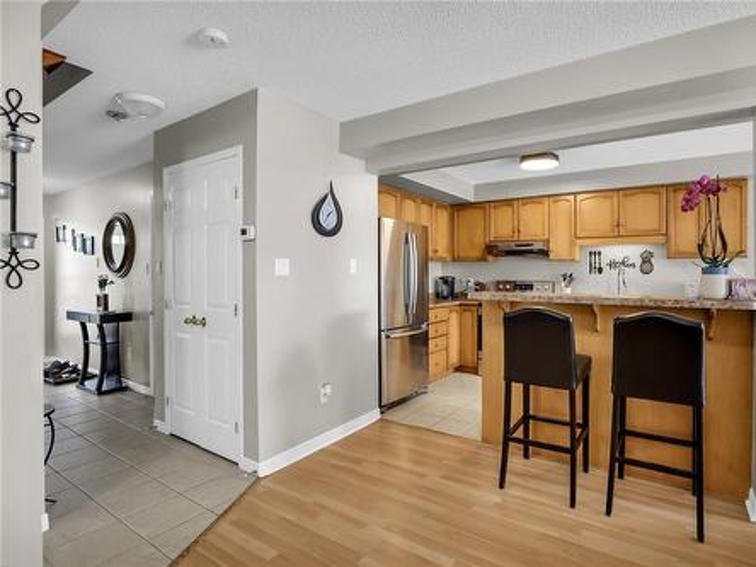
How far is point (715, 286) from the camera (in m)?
2.230
